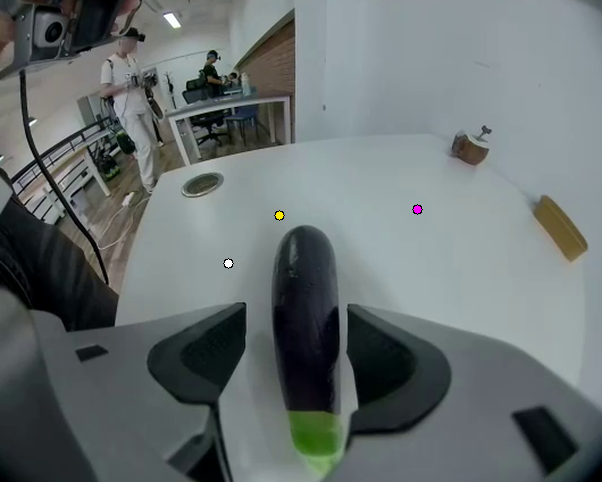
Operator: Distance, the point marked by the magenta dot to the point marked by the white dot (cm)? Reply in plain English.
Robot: Straight line: 24.7 cm.
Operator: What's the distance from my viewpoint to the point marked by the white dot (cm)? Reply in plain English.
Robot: It's about 15.9 cm away.
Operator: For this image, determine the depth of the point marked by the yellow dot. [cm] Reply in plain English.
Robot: It's roughly 20.2 cm from the lens.
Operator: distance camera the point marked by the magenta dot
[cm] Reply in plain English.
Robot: 21.3 cm, roughly.
